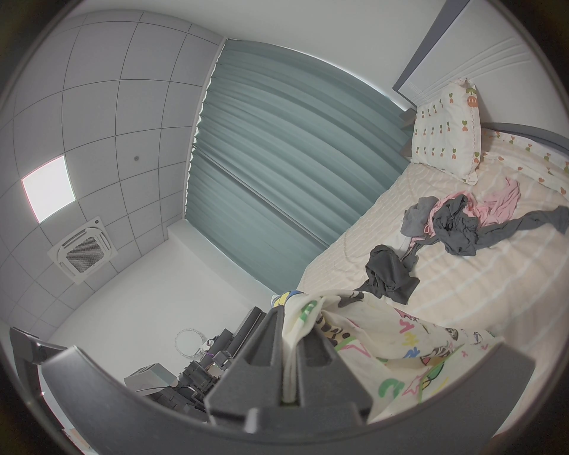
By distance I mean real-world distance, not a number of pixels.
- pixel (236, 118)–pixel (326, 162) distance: 1.2 m.
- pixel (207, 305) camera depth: 2.5 m.
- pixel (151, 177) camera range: 1.8 m.
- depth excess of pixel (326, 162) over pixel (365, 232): 0.4 m.
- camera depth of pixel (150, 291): 2.1 m.
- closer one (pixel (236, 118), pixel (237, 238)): Pixel (236, 118).
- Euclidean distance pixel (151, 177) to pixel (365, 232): 2.8 m.
